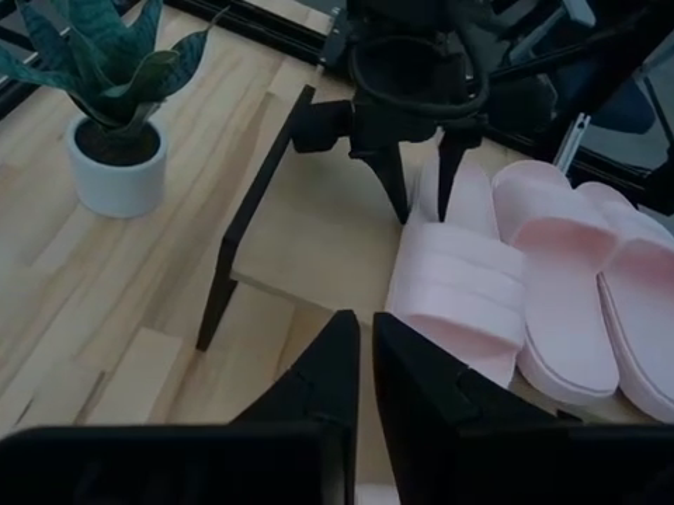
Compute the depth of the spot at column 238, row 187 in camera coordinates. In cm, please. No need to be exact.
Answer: That's 56 cm.
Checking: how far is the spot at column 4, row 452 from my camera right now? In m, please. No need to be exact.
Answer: 0.03 m.
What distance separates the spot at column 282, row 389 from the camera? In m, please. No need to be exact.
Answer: About 0.07 m.
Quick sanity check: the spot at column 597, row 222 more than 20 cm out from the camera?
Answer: Yep
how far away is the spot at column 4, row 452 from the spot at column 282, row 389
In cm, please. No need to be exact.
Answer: It's about 4 cm.
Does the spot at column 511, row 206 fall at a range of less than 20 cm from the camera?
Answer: Nope
